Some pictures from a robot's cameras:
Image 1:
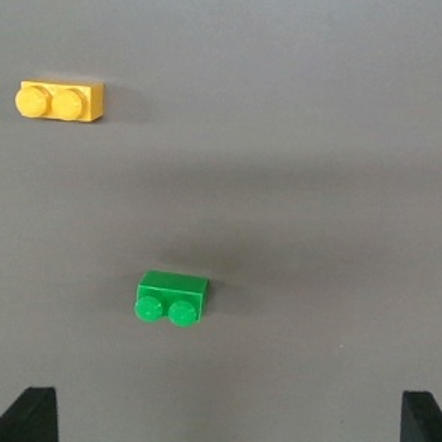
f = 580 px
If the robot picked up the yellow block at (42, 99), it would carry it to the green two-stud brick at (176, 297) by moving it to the right in the frame.
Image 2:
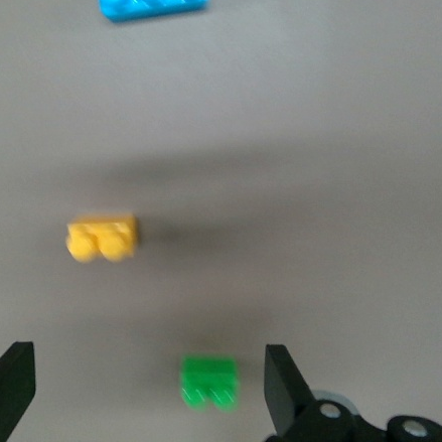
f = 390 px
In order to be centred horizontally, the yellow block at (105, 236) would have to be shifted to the right.
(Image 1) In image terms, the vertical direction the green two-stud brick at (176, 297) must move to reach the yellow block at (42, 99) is up.
